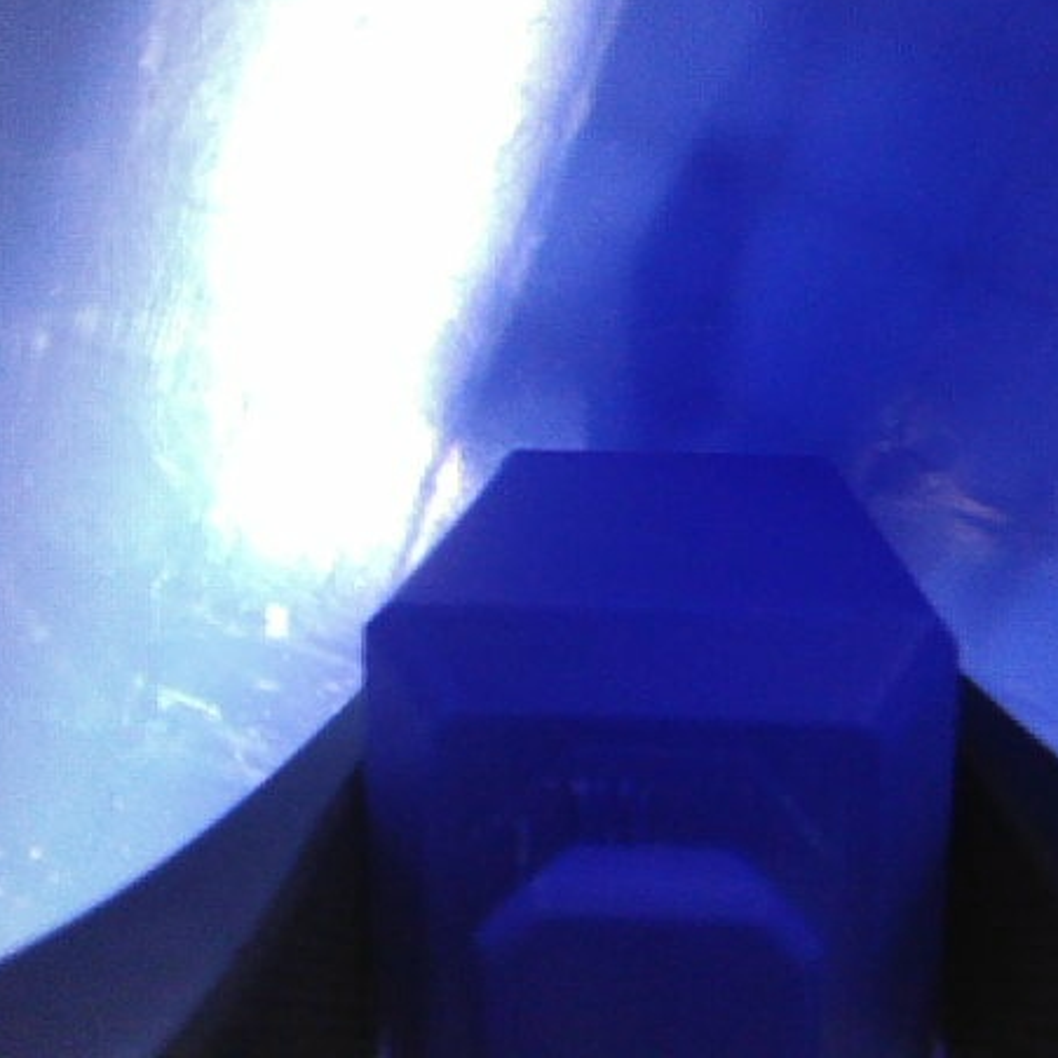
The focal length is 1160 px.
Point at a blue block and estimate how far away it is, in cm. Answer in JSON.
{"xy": [662, 683], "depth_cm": 8.0}
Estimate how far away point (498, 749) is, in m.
0.079
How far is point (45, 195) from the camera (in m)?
0.182
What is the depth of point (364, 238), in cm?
18.2
